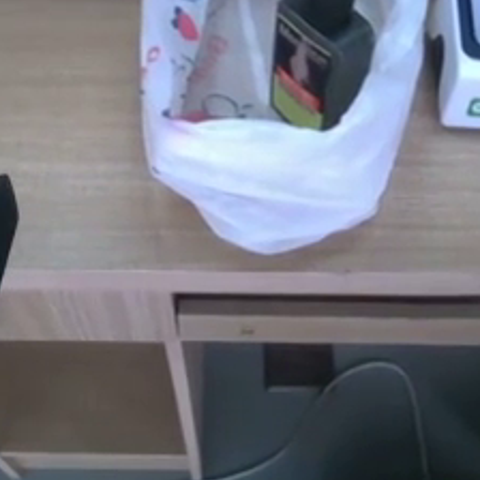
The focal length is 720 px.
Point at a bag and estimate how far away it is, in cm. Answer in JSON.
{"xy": [279, 181], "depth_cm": 42.5}
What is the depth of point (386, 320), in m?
0.543
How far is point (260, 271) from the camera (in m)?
0.463
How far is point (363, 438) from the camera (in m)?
1.115
